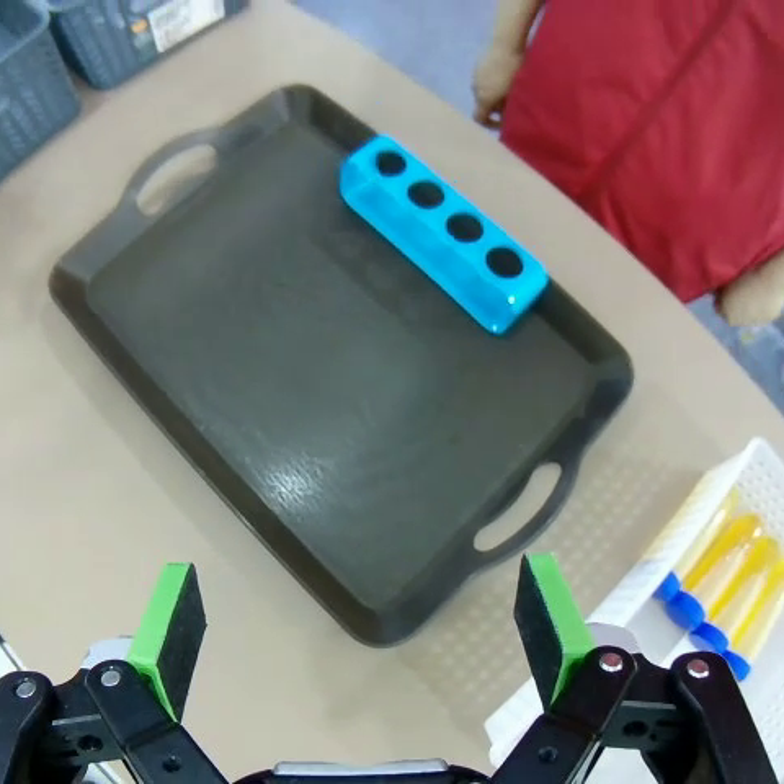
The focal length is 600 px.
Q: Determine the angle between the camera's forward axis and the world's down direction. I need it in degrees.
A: 16
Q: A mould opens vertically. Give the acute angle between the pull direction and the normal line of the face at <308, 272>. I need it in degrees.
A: 0
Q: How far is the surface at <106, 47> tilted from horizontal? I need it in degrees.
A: 86
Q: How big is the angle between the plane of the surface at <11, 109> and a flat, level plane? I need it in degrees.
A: 85
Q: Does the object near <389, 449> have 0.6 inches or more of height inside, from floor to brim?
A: yes
